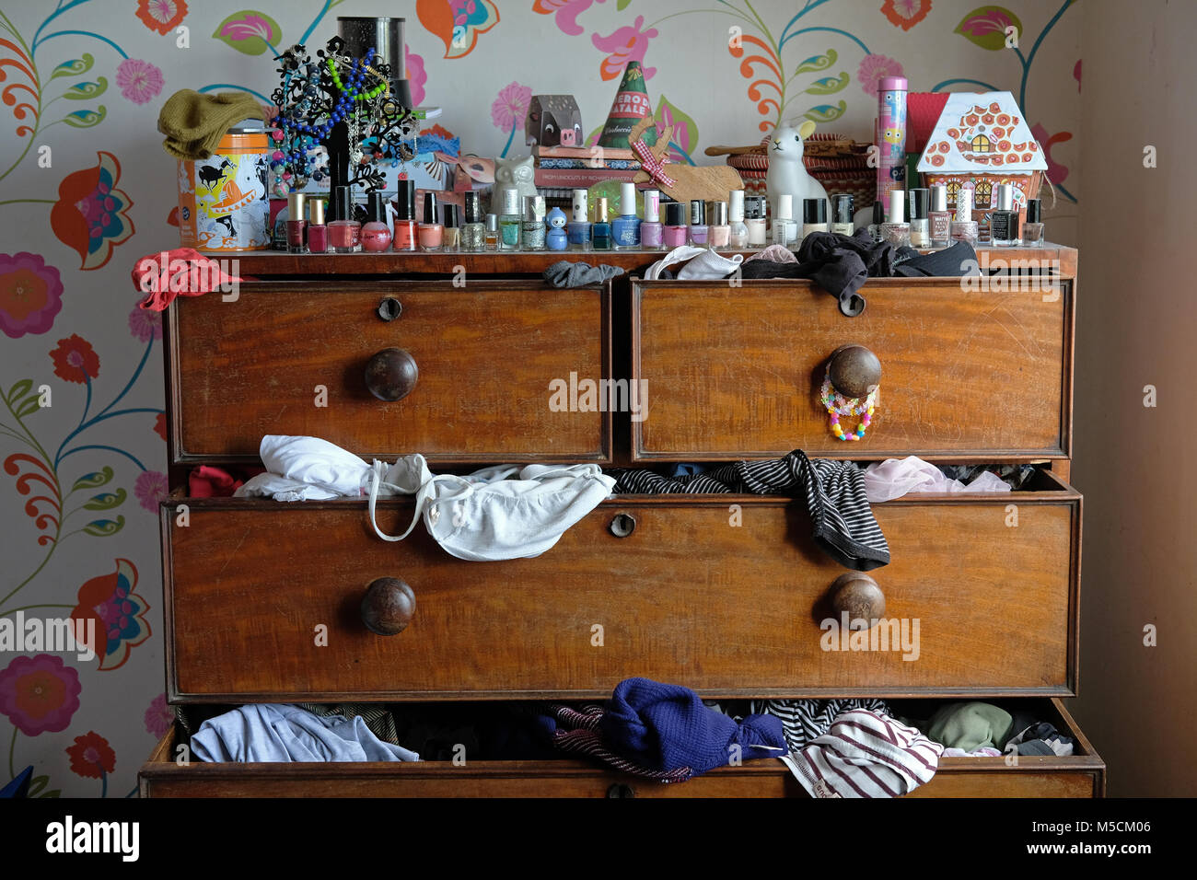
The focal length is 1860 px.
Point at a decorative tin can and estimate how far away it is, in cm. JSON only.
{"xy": [226, 195], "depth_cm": 215.9}
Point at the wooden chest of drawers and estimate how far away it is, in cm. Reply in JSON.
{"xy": [658, 541], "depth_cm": 204.9}
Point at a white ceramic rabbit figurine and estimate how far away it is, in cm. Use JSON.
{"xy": [791, 169], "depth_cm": 236.8}
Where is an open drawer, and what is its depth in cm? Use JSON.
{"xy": [591, 779], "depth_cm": 197.3}
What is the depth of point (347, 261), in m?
2.128
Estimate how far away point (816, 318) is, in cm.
205.8
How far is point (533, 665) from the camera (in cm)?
206.3
